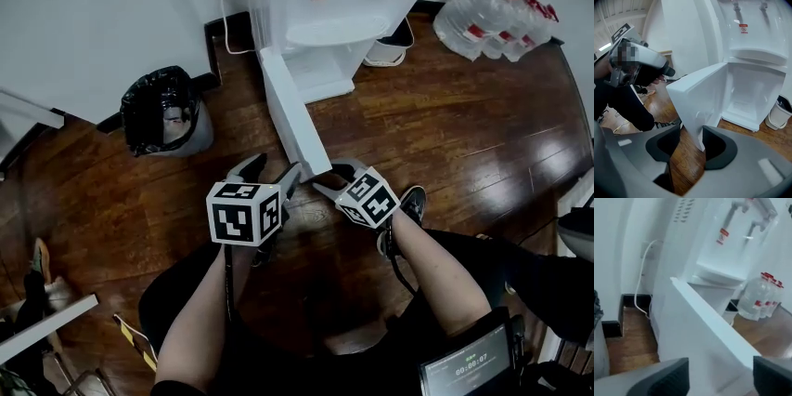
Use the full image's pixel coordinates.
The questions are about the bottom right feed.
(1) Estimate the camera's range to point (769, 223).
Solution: I'd say 29.8 centimetres.
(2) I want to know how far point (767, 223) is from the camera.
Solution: About 25.8 centimetres.
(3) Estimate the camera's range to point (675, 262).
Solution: 31.7 centimetres, roughly.
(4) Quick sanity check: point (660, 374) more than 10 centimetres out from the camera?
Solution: Nope.
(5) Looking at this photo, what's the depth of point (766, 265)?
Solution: 104.5 centimetres from the camera.
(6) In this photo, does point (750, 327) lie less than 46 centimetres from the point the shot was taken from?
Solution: Nope.
